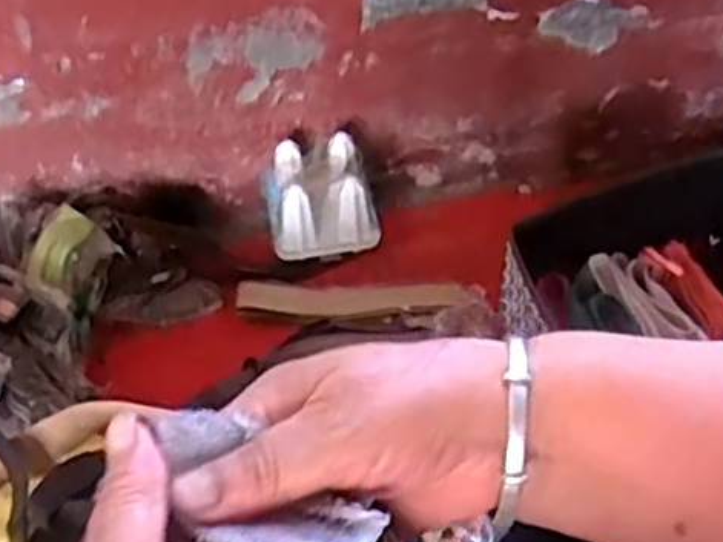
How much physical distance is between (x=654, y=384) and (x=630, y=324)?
63.1 cm

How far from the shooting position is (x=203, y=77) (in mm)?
1039

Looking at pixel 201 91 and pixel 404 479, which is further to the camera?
pixel 201 91

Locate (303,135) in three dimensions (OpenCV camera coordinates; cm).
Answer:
(-7.0, -16.2, 112.9)

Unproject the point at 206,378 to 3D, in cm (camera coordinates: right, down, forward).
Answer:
(-16.2, 11.2, 97.4)

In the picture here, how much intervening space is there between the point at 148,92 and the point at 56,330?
11.42 inches

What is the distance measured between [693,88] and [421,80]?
0.353 meters

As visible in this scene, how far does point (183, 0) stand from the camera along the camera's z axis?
0.982 meters

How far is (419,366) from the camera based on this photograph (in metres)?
0.304

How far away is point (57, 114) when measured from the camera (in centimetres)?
104.7

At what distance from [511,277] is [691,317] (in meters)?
0.197

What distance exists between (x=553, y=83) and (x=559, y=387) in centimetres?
87.5

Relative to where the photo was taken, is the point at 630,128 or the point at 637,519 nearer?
the point at 637,519

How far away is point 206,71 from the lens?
1.036 metres

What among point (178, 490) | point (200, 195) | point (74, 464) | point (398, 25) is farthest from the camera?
point (200, 195)

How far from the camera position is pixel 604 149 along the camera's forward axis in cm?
121.3

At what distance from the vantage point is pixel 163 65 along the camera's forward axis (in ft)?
3.336

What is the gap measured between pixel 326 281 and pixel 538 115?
328mm

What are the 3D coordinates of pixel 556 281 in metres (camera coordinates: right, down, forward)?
(0.199, 0.011, 0.967)

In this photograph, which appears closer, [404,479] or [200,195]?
[404,479]

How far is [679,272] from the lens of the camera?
964mm

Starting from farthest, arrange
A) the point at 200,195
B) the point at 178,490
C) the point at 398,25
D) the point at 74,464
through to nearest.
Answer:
the point at 200,195 → the point at 398,25 → the point at 74,464 → the point at 178,490

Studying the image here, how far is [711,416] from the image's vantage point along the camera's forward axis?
299mm
